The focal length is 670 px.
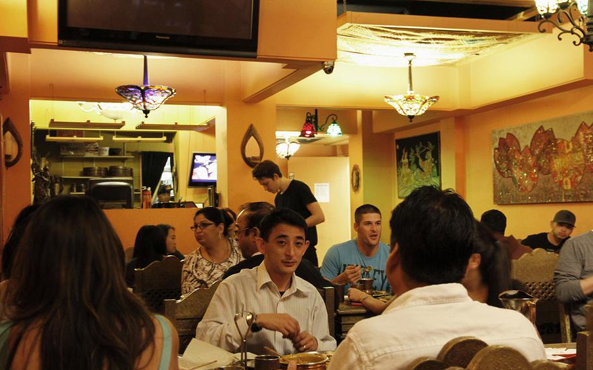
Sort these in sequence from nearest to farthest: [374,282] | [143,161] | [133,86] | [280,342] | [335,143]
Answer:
[280,342], [374,282], [133,86], [143,161], [335,143]

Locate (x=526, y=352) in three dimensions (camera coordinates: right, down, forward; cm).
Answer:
(58, 42, 169)

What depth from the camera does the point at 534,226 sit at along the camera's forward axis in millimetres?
9165

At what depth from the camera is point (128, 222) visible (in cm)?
857

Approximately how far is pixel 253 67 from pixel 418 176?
4994 millimetres

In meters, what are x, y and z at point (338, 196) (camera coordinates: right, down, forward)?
(0.93, 0.26, 14.88)

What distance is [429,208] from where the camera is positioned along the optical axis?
171 cm

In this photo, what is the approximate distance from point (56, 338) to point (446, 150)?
1016 centimetres

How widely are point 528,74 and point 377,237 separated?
4588 millimetres

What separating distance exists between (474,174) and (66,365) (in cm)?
980

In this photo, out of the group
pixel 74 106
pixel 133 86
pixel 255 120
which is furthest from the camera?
pixel 74 106

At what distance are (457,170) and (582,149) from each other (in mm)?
2889

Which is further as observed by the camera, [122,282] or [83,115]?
[83,115]

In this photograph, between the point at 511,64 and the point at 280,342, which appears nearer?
the point at 280,342

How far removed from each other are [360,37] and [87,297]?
20.3ft

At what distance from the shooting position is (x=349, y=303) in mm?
4081

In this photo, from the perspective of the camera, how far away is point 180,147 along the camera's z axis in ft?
43.3

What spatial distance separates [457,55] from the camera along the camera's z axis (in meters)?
8.43

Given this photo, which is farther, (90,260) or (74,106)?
(74,106)

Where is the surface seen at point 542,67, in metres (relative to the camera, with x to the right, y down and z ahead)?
(3.05, -1.45, 8.31)

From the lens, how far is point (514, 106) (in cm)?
960

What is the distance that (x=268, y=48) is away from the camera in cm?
596

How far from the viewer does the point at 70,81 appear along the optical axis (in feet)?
26.2
